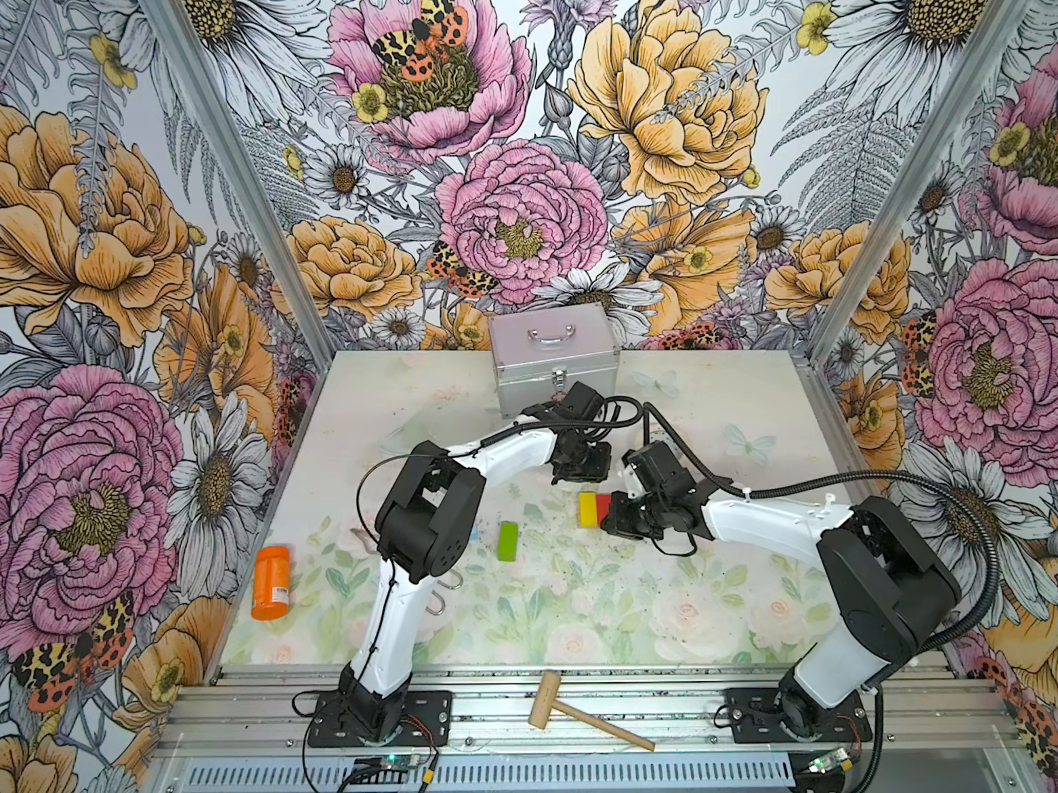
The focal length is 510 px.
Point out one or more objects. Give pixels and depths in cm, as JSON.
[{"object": "wooden mallet", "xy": [546, 704], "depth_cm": 75.1}, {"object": "aluminium front rail frame", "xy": [616, 723], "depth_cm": 76.3}, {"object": "green wood block", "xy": [509, 535], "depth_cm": 93.9}]
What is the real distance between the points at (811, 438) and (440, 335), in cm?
86.2
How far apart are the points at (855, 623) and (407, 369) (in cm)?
99.6
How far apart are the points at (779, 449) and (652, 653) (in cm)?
49.9
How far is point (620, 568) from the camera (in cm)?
90.3
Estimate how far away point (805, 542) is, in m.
0.53
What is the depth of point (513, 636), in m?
0.83
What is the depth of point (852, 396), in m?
1.16
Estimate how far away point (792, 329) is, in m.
1.24
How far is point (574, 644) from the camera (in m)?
0.82
